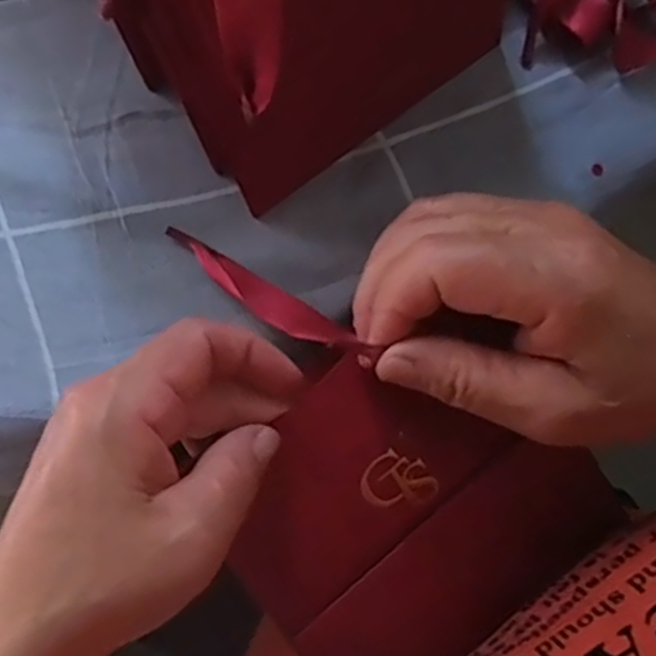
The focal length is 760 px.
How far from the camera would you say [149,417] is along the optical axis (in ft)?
0.722

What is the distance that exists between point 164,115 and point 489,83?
14.7 cm

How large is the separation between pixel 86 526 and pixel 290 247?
150mm

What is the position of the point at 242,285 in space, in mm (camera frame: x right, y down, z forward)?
(-36, -17, 301)

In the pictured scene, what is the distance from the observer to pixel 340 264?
31.2 cm

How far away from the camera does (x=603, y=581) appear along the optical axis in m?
0.270

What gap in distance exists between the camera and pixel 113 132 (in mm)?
317

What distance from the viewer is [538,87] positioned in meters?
0.348

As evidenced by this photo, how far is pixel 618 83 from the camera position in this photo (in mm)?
356

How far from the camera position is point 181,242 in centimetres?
30.7

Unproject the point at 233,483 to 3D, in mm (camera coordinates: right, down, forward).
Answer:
(-31, 49, 236)

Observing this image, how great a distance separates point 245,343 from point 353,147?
12.2 cm

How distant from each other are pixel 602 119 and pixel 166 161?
0.195 meters

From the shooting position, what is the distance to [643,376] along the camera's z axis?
0.238 metres

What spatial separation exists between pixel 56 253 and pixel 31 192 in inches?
1.11

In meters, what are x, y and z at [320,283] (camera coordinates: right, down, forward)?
(-0.005, -0.018, 0.310)

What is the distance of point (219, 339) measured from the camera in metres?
0.243
